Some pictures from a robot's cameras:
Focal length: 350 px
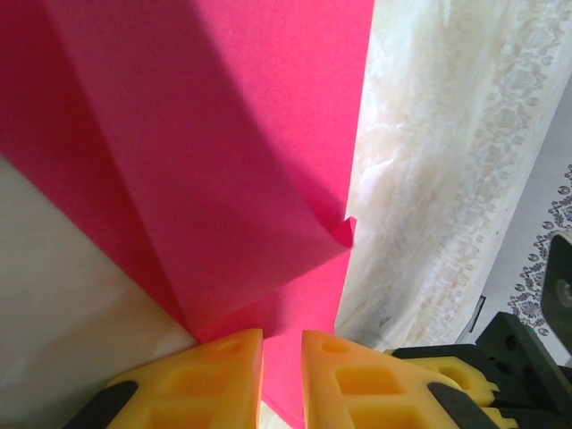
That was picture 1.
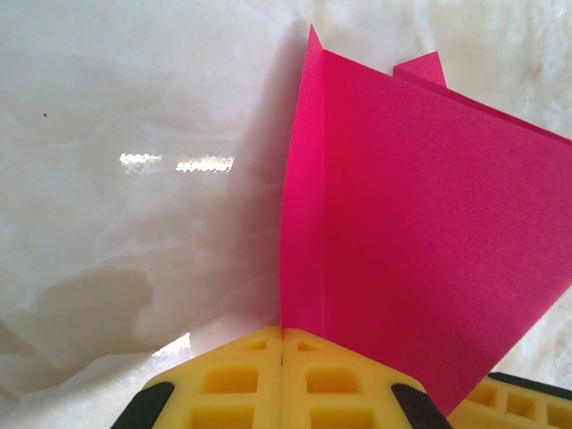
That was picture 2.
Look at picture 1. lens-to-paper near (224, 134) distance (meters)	0.063
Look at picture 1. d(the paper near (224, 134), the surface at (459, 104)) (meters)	0.138
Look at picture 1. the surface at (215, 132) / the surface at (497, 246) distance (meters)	0.538
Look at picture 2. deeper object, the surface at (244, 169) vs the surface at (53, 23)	surface at (244, 169)
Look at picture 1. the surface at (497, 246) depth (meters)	0.492
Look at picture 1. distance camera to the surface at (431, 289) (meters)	0.254
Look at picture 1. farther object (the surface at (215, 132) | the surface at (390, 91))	surface at (390, 91)
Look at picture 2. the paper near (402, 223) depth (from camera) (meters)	0.100
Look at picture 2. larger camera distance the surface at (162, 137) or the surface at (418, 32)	surface at (418, 32)
